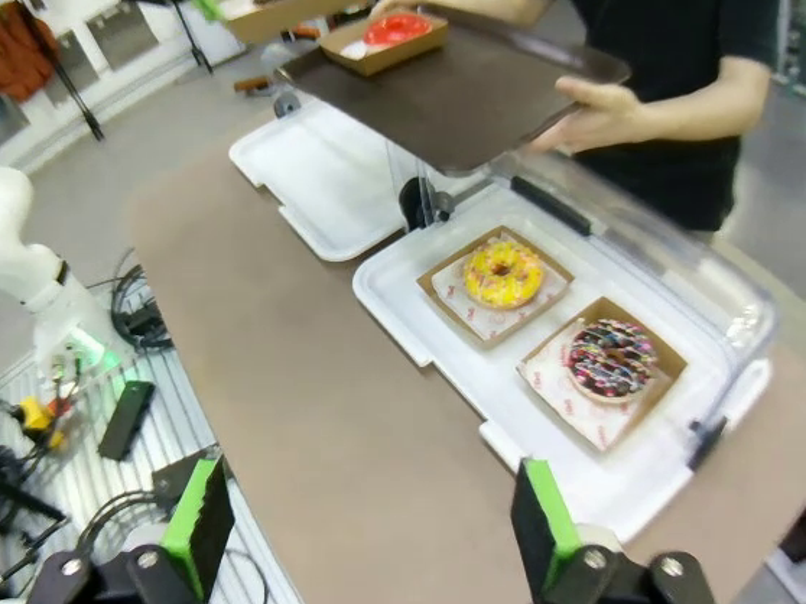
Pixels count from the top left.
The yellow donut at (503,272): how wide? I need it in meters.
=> roughly 0.094 meters
